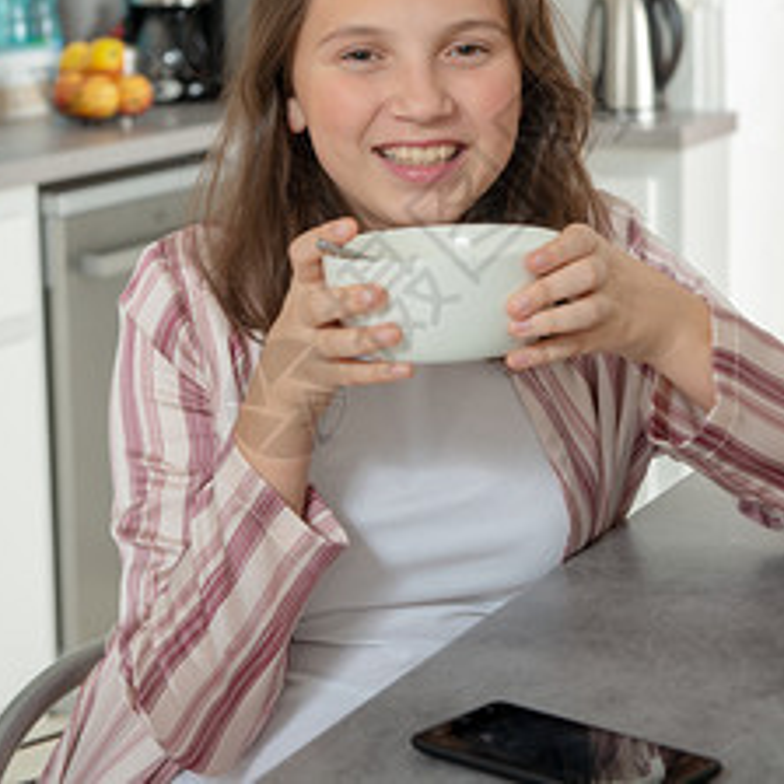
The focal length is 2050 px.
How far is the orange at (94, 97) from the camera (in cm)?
372.1
